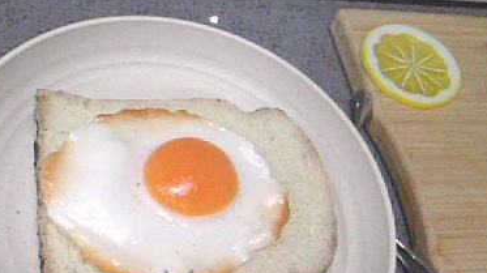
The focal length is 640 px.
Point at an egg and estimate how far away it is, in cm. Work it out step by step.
Location: (162, 196)
Edges: (42, 194), (286, 197)
Size in the image = √((286 - 42)² + (197 - 194)²) = 244 px
True size ≈ 10.7 cm
Distance from the camera = focal length · true size / size in the image = 640 · 10.7 / 244 = 28.1 cm
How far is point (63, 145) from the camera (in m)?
0.272
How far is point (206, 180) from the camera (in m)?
0.276
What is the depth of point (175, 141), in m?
0.284
